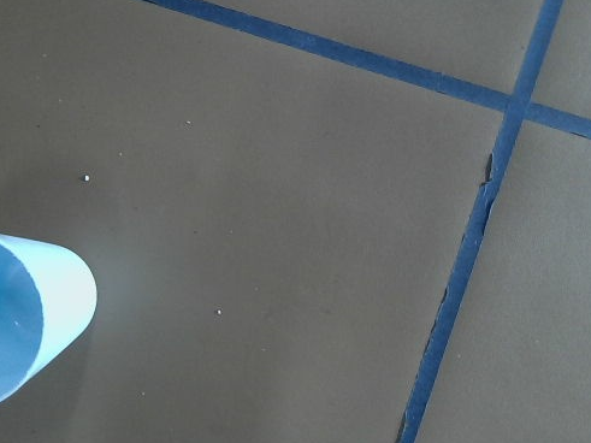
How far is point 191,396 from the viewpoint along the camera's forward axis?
0.312 metres

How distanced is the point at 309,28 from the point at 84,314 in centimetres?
19.9

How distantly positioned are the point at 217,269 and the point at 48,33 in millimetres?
165

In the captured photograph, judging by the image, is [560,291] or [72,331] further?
[560,291]

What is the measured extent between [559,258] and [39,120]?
300 mm

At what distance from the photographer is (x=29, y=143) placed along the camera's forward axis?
31.4cm

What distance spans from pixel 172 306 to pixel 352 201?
11.7 centimetres

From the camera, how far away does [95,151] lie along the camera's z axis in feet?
1.027

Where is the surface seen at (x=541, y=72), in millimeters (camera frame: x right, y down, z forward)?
(134, -81, 307)

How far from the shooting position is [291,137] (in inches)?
12.22

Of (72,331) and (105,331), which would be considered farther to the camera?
(105,331)

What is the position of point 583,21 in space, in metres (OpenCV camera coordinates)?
(0.156, -0.109, 0.306)

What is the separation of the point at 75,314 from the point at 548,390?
25.5cm

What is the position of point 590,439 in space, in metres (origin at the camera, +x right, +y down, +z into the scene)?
(0.161, 0.120, 0.307)

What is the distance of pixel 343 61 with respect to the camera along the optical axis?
0.309 m

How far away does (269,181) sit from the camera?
0.311m

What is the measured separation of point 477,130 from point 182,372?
212 mm

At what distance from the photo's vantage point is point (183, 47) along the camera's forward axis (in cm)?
31.2

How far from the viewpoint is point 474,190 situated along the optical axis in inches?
12.13

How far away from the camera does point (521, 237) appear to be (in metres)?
0.308
